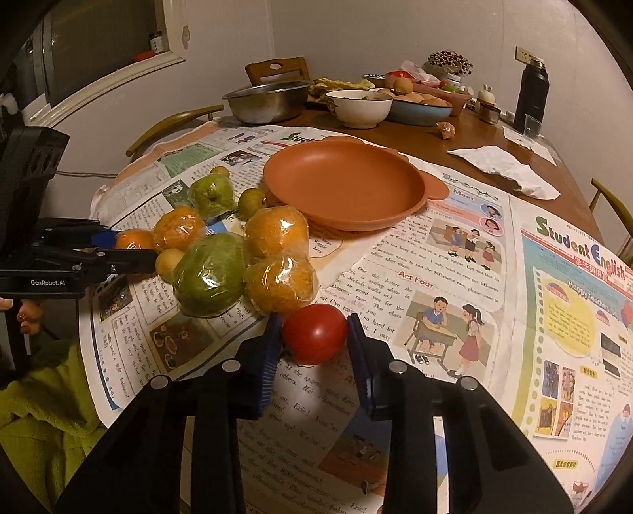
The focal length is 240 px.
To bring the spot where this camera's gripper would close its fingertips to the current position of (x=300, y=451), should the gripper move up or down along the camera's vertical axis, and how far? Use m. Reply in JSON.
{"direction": "down", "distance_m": 0.053}

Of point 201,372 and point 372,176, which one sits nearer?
point 201,372

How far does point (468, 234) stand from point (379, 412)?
177 mm

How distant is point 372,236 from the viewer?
18.0 centimetres

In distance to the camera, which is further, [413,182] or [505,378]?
[413,182]

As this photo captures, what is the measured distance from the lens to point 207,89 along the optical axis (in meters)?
0.909

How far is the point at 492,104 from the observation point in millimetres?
499

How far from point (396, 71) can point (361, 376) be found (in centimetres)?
79.3

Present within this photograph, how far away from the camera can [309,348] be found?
0.103 metres

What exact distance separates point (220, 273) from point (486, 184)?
0.305 metres

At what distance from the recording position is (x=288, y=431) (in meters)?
0.095

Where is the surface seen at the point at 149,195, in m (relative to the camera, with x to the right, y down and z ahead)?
(-0.219, -0.087, 0.262)

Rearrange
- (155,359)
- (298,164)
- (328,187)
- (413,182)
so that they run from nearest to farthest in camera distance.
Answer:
(155,359), (413,182), (328,187), (298,164)

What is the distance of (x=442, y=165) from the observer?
10.56 inches

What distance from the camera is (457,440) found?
0.154 feet

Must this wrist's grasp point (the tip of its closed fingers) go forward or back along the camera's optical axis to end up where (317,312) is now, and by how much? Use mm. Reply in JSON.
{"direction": "back", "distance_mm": 19}

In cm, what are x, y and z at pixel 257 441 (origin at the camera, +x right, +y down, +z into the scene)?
(-2.7, 8.8, 9.1)

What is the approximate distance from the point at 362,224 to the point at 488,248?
11.6cm

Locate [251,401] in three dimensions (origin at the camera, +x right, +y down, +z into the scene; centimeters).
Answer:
(-1.9, 4.3, 6.3)

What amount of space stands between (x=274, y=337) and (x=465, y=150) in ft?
1.292

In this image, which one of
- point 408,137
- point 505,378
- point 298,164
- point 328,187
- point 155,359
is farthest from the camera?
point 408,137

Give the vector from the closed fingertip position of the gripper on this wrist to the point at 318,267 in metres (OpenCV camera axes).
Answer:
(0.002, -0.032, 0.035)

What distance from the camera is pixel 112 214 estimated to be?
0.251 metres

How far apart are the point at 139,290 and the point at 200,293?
89 millimetres

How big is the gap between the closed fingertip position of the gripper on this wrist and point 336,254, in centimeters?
6.0

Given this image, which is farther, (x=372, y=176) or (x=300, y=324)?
(x=372, y=176)

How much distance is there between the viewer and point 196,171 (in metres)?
0.292
